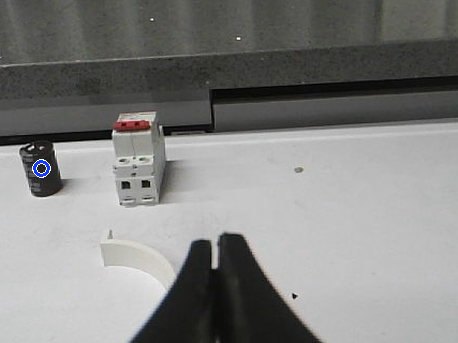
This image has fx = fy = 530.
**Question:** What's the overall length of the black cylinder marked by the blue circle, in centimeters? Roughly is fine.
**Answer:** Best guess, 5 cm.

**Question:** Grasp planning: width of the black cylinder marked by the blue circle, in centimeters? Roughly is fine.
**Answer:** Something like 3 cm.

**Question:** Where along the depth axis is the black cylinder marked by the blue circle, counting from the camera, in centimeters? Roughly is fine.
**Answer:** 49 cm from the camera.

